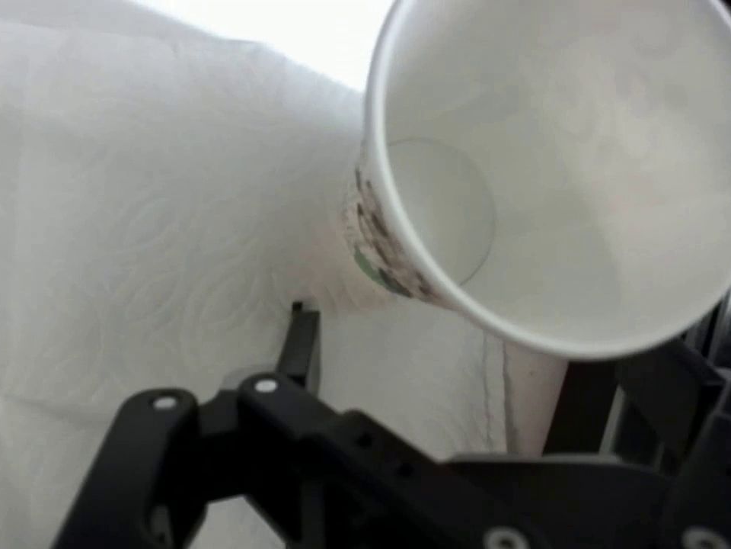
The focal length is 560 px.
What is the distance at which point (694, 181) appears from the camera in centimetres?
13.3

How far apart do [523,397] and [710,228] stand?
11.9 cm

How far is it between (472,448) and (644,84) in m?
0.145

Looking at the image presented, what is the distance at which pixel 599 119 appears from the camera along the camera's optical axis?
0.150 meters

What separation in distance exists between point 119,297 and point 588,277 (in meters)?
0.153

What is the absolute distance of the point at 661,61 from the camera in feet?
0.435

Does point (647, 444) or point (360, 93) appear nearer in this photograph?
point (647, 444)

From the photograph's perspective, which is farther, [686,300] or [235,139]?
[235,139]

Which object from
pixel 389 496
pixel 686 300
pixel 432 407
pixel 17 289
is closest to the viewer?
pixel 389 496

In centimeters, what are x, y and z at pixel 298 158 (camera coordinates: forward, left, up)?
(21.3, 2.5, 4.4)

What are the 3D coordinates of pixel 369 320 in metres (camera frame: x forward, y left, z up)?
(0.215, -0.002, -0.018)

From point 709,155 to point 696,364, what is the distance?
1.91 inches

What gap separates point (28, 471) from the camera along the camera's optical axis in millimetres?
186

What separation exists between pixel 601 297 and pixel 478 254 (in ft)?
0.278

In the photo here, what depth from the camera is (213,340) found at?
0.201m

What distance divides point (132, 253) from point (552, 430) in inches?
6.85

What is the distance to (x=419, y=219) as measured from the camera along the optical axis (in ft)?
0.721

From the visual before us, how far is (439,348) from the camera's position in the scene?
0.220 m

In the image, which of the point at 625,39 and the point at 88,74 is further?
the point at 88,74

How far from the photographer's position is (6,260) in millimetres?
189

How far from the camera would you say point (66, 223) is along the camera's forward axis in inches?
7.62

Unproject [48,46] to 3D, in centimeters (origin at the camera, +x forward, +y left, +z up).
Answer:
(19.6, 11.1, 8.0)

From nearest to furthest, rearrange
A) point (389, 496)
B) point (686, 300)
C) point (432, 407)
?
point (389, 496), point (686, 300), point (432, 407)
